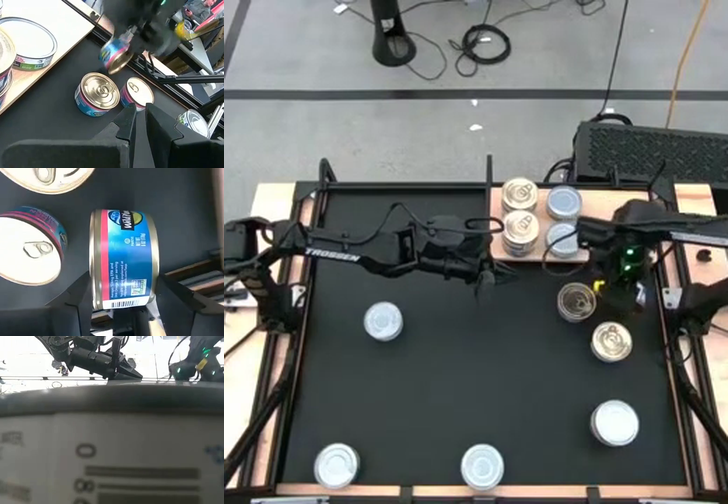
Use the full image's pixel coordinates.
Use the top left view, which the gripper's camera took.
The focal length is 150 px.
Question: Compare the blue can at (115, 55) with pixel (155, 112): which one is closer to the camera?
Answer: pixel (155, 112)

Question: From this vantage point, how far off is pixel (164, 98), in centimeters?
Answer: 49.7 cm

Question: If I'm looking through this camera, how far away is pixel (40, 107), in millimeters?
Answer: 265 mm

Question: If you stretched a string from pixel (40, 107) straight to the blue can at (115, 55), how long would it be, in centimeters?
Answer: 18.5 cm

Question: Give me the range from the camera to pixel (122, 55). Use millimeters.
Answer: 352 mm

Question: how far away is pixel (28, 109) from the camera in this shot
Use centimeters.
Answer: 25.4 cm

